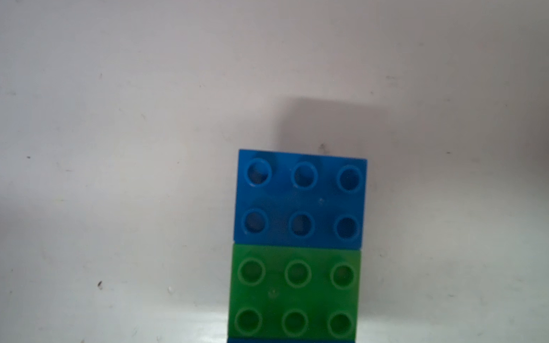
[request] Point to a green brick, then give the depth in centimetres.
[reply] (295, 293), 8 cm
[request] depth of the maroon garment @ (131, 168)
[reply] I don't see a maroon garment.
